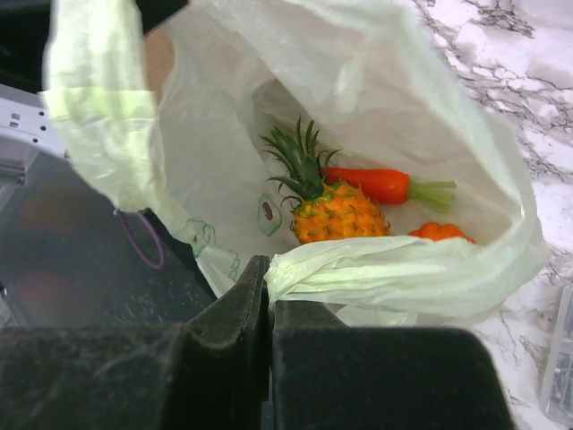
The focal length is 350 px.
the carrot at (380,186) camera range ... 421 mm
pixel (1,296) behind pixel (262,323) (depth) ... 639 mm
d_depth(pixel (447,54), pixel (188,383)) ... 397 mm
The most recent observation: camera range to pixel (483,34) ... 421 mm
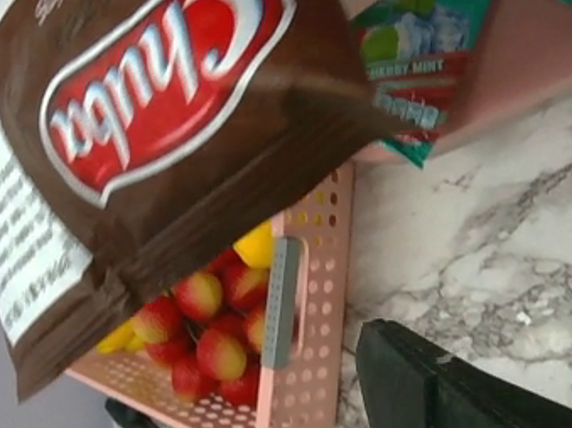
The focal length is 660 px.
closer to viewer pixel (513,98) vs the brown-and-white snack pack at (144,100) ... The brown-and-white snack pack at (144,100)
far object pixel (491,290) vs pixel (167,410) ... Pixel (167,410)
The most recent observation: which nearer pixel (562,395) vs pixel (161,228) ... Pixel (161,228)
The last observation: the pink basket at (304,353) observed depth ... 433 mm
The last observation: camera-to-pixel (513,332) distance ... 383 mm
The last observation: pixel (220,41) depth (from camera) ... 116 mm
